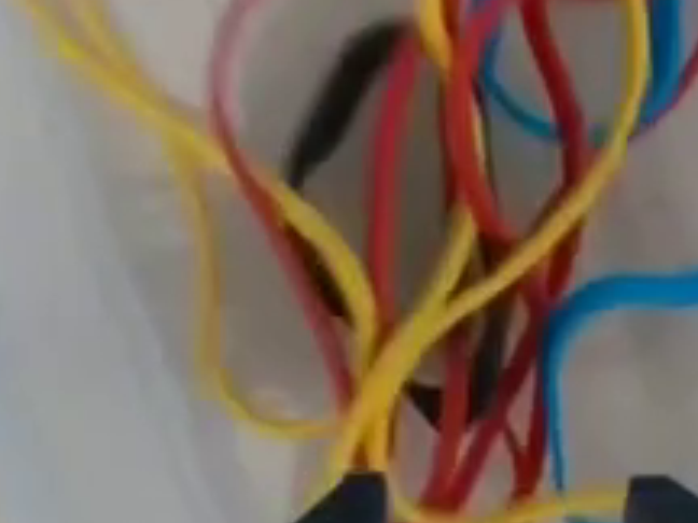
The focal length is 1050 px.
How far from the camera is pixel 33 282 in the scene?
156 mm

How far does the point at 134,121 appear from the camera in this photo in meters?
0.15

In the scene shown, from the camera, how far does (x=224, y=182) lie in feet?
0.50

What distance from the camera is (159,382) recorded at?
15.9cm

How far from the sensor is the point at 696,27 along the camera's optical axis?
152 mm

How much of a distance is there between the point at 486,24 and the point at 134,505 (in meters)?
0.09

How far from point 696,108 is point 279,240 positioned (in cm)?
6.4

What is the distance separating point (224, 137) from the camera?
15.2cm

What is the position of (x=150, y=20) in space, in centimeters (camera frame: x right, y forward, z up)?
(-2.8, 15.0, 3.3)

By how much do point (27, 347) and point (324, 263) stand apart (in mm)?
47

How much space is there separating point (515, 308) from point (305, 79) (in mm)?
44

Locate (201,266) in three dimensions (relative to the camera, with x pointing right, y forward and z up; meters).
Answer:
(-0.022, 0.156, -0.001)

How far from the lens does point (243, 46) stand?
0.15 m

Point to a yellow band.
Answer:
(437, 311)

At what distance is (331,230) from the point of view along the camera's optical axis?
0.14 meters

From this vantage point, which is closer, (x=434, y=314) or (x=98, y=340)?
(x=434, y=314)
